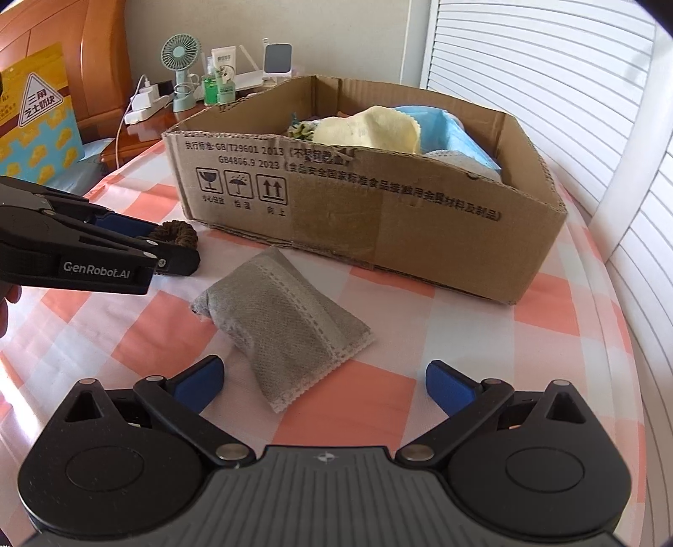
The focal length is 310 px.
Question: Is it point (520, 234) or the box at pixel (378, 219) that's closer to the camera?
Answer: point (520, 234)

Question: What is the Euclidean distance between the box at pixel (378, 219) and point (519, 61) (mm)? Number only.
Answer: 515

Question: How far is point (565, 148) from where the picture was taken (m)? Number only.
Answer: 0.319

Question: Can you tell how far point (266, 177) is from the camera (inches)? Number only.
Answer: 6.8

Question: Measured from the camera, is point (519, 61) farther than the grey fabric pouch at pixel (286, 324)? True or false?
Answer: True.

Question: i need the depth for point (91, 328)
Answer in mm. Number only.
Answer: 164

